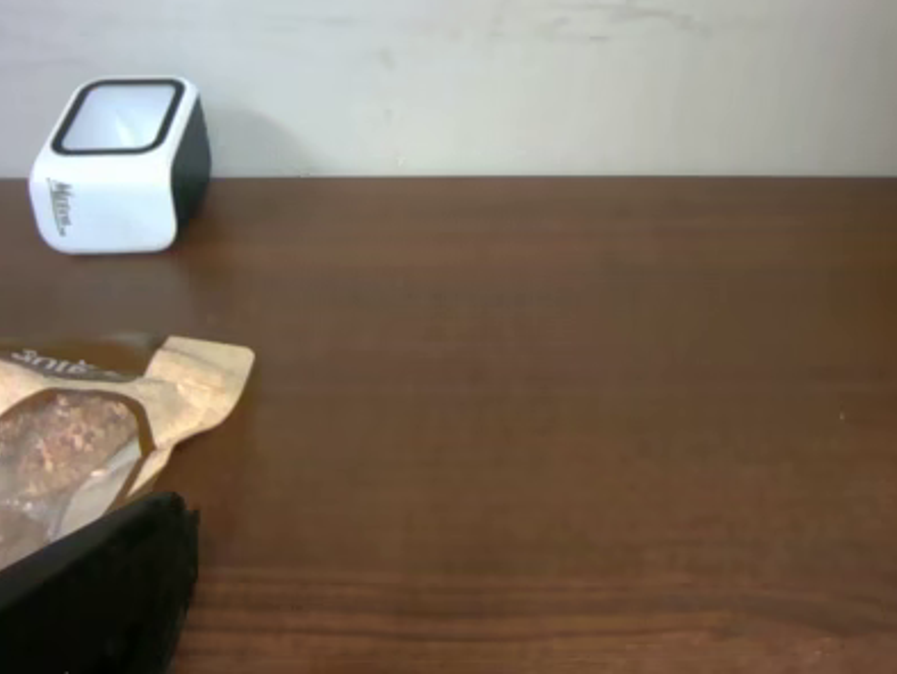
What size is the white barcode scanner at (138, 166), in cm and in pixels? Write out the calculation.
True size ≈ 11.7 cm
Edge pixels: (35, 166), (210, 166)
Apparent size = 210 - 35 = 175 px
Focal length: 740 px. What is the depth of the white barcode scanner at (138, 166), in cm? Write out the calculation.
Distance from the camera = focal length × true size / apparent size = 740 × 11.7 / 175 = 49.5 cm
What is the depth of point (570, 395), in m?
0.39
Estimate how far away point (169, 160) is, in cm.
49.1
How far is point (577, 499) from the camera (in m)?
0.32
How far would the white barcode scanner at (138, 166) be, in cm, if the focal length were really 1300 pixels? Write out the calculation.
Distance from the camera = focal length × true size / apparent size = 1300 × 11.7 / 175 = 86.9 cm
